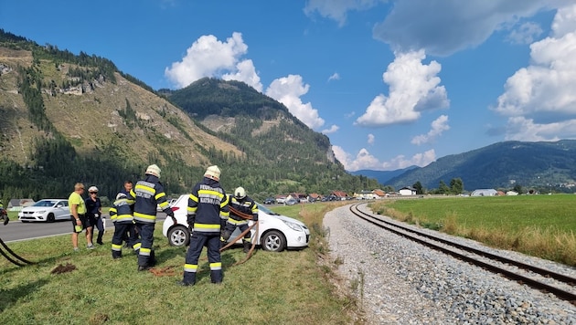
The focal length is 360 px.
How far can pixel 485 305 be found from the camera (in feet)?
23.0

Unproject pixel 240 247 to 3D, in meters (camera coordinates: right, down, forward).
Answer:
(-1.53, 2.78, 11.63)

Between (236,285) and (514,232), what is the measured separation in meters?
16.3

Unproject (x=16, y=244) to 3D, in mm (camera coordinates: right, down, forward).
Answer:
(-9143, 2750, 12039)

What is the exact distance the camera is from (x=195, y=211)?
23.0ft

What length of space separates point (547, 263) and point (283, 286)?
929 centimetres

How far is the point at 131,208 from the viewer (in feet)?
30.4

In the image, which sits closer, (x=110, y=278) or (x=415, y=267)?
(x=110, y=278)

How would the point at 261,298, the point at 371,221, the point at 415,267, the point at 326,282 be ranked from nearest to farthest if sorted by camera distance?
the point at 261,298, the point at 326,282, the point at 415,267, the point at 371,221

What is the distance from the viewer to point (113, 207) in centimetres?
1061

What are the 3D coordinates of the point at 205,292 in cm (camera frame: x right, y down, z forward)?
(-151, 237, 652)

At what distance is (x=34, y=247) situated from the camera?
11250 millimetres

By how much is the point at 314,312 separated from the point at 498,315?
11.1ft

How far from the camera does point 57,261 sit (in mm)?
8922

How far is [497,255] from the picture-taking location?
489 inches

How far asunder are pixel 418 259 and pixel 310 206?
43054mm

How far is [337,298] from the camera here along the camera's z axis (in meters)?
7.15

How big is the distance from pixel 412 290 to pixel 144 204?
257 inches

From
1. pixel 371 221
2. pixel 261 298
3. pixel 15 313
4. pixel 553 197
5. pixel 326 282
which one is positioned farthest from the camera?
pixel 553 197

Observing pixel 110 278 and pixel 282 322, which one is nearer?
pixel 282 322

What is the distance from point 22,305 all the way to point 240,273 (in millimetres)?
3998

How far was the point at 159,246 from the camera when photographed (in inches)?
455

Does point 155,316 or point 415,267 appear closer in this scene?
point 155,316
